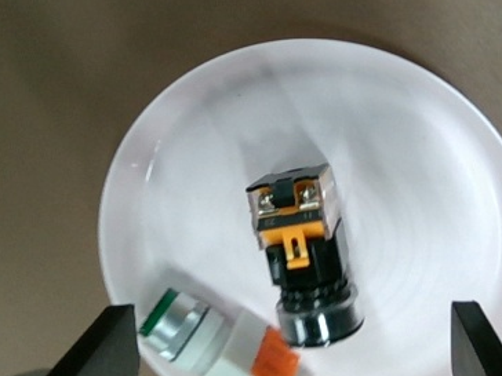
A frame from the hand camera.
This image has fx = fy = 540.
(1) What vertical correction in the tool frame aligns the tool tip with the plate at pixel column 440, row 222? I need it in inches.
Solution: 0.3 up
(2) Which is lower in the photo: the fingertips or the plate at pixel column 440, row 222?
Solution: the fingertips
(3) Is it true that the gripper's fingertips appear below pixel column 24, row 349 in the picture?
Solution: no
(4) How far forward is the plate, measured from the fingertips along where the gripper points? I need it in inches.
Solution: 2.5
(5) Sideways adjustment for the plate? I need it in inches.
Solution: 2.3 right
